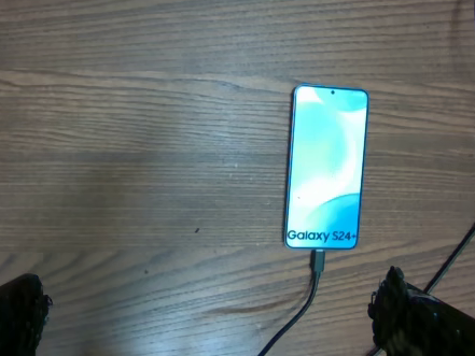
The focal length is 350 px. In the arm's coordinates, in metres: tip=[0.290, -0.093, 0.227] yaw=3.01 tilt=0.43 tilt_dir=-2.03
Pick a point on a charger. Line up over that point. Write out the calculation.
Charger: at (317, 262)
Going straight down, the gripper lands at: (178, 195)
Error right in the image: about 0.137 m
Error up in the image: about -0.068 m
Image right, in the arm's axes = (cos(yaw), sin(yaw)) = (cos(3.01), sin(3.01)) = (-0.991, 0.131)
Image up, in the arm's axes = (-sin(yaw), cos(yaw)) = (-0.131, -0.991)
Move = error right * image right + error up * image up = 0.137 * (-0.991, 0.131) + (-0.068) * (-0.131, -0.991) = (-0.127, 0.085) m
Goal = tip + move = (0.290, -0.093) + (-0.127, 0.085) = (0.163, -0.008) m
Distance to move = sqrt((-0.127)^2 + 0.085^2) = 0.153 m
Lined up already (within 0.02 m)? 0.153 >= 0.02, so no
